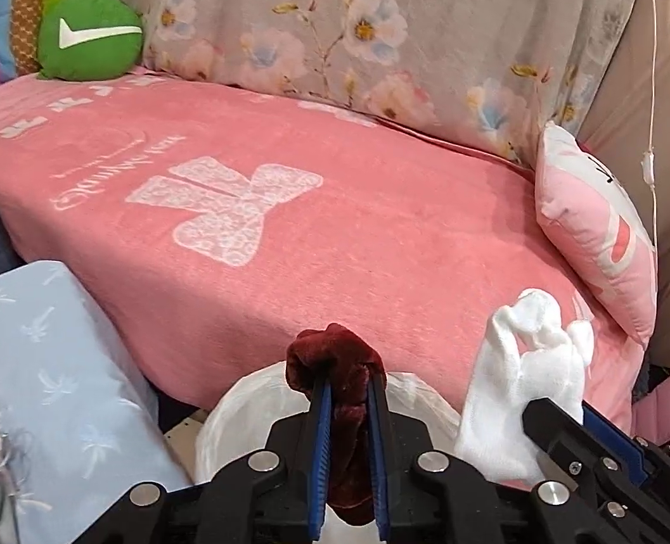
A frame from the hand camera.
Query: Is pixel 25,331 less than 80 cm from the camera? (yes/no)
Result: yes
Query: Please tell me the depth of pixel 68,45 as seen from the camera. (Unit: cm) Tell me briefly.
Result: The range from the camera to pixel 68,45 is 79.2 cm.
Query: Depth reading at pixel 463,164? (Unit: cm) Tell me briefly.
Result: The camera sees pixel 463,164 at a depth of 81.1 cm.
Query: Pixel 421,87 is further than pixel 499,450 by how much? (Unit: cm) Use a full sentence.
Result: The offset in depth of pixel 421,87 relative to pixel 499,450 is 68.5 cm.
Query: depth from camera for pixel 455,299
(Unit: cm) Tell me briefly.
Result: The camera is separated from pixel 455,299 by 46.7 cm.
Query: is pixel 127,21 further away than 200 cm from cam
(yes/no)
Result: no
